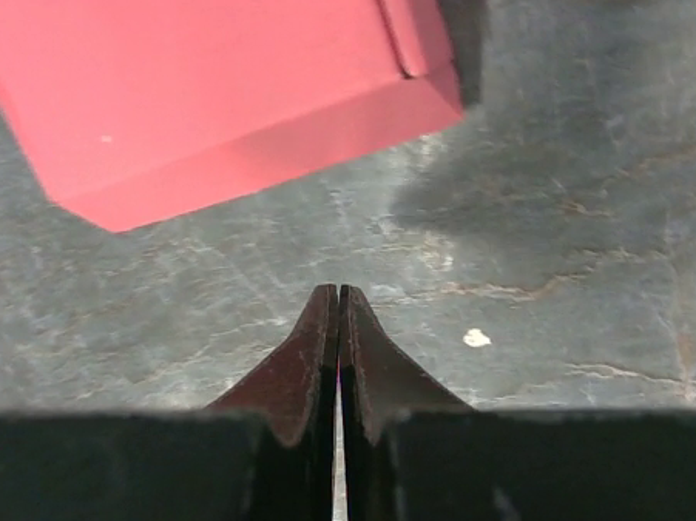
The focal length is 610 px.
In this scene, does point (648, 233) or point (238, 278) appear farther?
point (238, 278)

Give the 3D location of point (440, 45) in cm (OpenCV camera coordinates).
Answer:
(2.1, -4.8, 13.2)

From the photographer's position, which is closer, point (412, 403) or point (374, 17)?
point (412, 403)

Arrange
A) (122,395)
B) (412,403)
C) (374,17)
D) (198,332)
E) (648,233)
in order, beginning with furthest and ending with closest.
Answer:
1. (122,395)
2. (198,332)
3. (648,233)
4. (374,17)
5. (412,403)

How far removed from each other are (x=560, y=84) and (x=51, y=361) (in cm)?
23.7

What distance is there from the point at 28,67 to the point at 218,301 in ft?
0.307

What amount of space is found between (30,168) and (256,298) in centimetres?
9.9

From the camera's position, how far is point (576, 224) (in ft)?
0.495

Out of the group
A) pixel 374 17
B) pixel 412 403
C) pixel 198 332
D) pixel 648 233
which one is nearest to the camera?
pixel 412 403

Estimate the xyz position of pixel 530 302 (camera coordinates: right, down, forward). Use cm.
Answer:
(5.0, 1.1, 16.5)

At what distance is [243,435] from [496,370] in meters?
0.155

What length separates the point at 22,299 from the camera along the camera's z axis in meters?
0.255

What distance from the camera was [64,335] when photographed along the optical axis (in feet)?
0.835

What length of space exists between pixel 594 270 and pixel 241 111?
0.318ft

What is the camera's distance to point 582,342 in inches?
6.47

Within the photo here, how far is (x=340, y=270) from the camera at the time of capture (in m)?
0.185

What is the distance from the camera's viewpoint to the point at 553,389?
174mm

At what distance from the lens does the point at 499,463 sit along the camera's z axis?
0.033 meters

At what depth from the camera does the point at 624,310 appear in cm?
15.6

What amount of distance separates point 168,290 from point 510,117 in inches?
5.29

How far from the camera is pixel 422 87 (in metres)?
0.126

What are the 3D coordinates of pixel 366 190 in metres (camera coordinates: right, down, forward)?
(0.005, -0.020, 0.169)

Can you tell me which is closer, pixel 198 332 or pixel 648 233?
pixel 648 233
